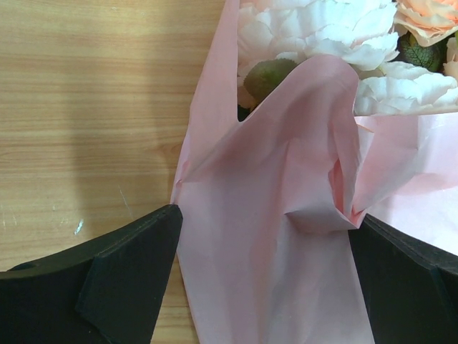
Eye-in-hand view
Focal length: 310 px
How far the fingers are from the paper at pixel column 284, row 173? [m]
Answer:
0.031
